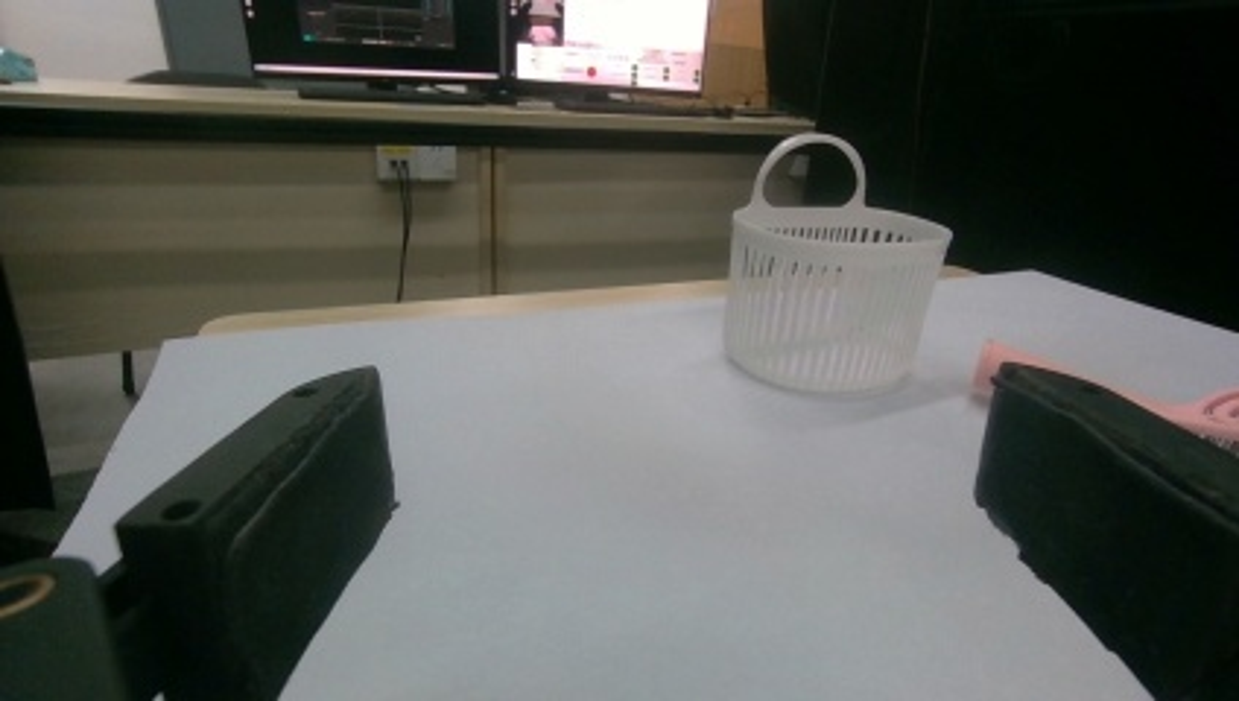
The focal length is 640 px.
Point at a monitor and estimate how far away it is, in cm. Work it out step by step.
Position in the image: (591, 48)
Edges: (509, 48), (705, 48)
Span in pixels = 705 − 509 = 196 px
Actual span ≈ 58.4 cm
Depth = focal length × actual span ÷ span in pixels = 640 × 58.4 ÷ 196 = 190.7 cm
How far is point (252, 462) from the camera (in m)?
0.064
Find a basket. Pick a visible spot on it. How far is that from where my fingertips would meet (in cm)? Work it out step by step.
Where the fingertips would meet: pixel (675, 392), depth ≈ 11.4 cm
Basket: pixel (837, 267), depth ≈ 34.0 cm
Forward = object depth − fingertip depth = 34.0 − 11.4 = 22.6 cm
Right of the fingertips ≈ 10.6 cm
Down from the fingertips ≈ -5.2 cm
Straight-line distance = √(forward² + right² + down²) = √(22.6² + 10.6² + (-5.2)²) = 25.5 cm
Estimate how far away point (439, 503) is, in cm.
26.5
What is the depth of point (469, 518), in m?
0.258
